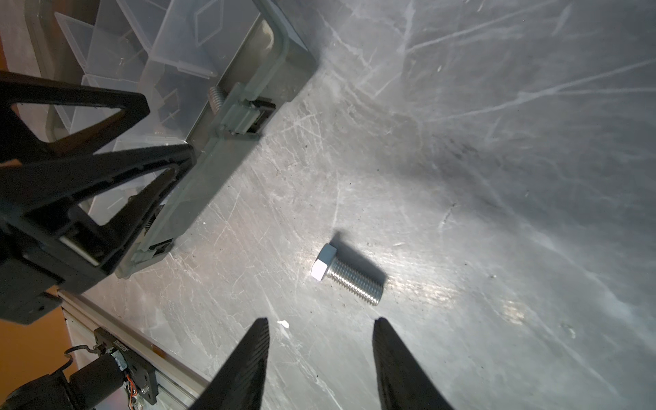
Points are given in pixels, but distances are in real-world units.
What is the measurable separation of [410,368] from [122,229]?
0.509 ft

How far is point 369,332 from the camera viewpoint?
6.97 inches

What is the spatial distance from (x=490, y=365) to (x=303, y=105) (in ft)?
0.654

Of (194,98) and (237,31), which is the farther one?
(194,98)

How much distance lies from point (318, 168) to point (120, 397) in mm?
605

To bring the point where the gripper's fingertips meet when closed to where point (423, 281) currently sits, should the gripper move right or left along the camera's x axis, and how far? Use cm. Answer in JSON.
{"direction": "right", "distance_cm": 6.8}

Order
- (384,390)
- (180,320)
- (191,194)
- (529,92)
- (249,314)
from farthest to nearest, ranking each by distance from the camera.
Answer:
(180,320)
(249,314)
(191,194)
(529,92)
(384,390)

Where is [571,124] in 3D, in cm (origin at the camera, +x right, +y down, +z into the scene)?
(11.6, -3.2, 10.7)

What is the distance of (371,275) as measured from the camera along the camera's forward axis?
0.168 m

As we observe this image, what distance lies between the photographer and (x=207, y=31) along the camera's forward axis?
0.154m

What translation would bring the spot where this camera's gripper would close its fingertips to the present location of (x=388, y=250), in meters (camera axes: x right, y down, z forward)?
(0.048, -0.018, 0.064)

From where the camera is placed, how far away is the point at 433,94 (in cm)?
12.9

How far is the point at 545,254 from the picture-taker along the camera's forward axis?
0.119m

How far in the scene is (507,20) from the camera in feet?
0.362

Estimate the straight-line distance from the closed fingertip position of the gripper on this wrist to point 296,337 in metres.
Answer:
0.141

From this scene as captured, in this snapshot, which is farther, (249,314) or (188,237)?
(188,237)

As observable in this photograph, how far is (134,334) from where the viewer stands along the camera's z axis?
392 mm

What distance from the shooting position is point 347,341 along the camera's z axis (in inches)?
7.40

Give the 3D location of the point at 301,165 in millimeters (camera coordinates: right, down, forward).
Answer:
(-15, -24, 178)

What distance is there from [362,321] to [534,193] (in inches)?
5.26

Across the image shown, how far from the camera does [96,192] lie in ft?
0.340

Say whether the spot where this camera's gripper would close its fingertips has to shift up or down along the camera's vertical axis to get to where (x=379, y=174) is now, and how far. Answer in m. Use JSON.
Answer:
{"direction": "up", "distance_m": 0.065}

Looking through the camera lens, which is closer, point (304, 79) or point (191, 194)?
point (304, 79)

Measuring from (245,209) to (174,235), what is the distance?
99 millimetres

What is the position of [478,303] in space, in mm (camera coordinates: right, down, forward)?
(95, 59, 138)

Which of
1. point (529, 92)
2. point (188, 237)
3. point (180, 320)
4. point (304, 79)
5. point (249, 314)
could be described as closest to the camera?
point (529, 92)

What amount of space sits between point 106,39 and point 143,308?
0.345 meters
